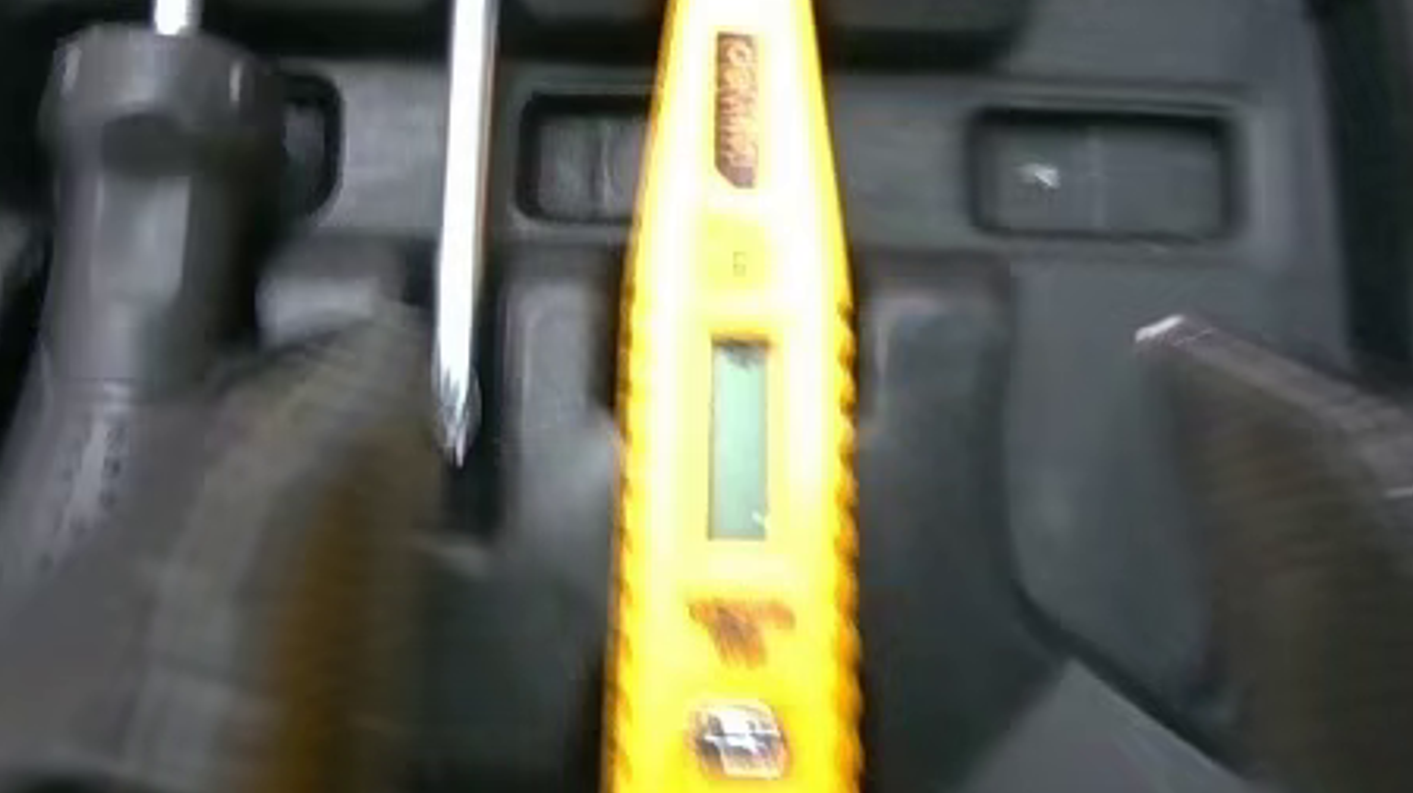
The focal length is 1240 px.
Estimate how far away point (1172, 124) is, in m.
0.13
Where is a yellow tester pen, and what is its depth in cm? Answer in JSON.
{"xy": [731, 747], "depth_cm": 9.7}
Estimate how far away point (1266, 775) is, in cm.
9.1
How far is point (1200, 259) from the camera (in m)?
0.13
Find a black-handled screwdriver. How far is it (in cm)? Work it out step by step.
Position in the image: (158, 118)
Opposite edges: (58, 60), (278, 98)
Size in pixels = sqrt((278 - 58)^2 + (98 - 60)^2) = 223 px
Actual size: about 1.9 cm
Distance from the camera = focal length * actual size / size in pixels = 1240 * 1.9 / 223 = 10.6 cm
